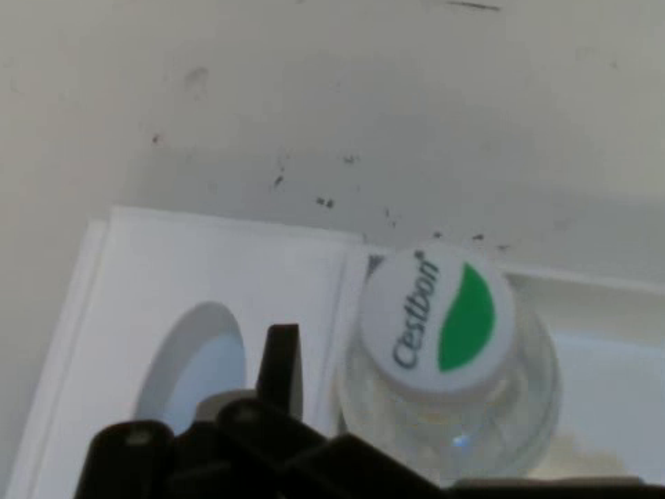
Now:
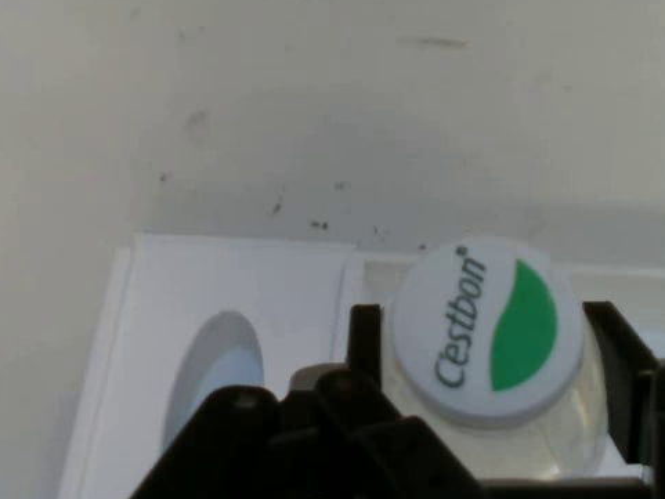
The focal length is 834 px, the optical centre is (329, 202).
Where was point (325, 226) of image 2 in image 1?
[330, 204]
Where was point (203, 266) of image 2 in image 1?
[186, 247]
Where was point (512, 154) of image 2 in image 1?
[544, 137]
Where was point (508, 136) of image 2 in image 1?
[541, 116]
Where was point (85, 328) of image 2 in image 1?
[59, 300]
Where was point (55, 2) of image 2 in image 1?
out of view
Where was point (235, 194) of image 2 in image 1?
[233, 162]
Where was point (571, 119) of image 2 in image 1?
[615, 102]
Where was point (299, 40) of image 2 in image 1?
out of view
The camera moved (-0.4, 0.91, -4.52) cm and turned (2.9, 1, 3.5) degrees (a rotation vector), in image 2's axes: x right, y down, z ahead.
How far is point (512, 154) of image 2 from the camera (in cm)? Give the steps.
Match in image 1: (544, 137)
Lens distortion: small
Corrected for the turn = (544, 137) rotated by (-2.9, -1, -3.5) degrees = (525, 167)
Disparity in x = 525 - 512 = 13 px
Pixels from centre = 525 - 329 = 196 px
Depth = (focal length · move right - pixels from centre · move ahead) / disparity = (834 · (-0.4) - 196 · (-4.52)) / 13 = (-333.6 - (-885.92)) / 13 = 552.32 / 13 = 42.5 cm
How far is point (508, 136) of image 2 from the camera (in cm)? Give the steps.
Match in image 1: (541, 116)
Lens distortion: small
Corrected for the turn = (541, 116) rotated by (-2.9, -1, -3.5) degrees = (520, 147)
Disparity in x = 520 - 508 = 12 px
Pixels from centre = 520 - 329 = 191 px
Depth = (focal length · move right - pixels from centre · move ahead) / disparity = (834 · (-0.4) - 191 · (-4.52)) / 12 = (-333.6 - (-863.32)) / 12 = 529.72 / 12 = 44.1 cm
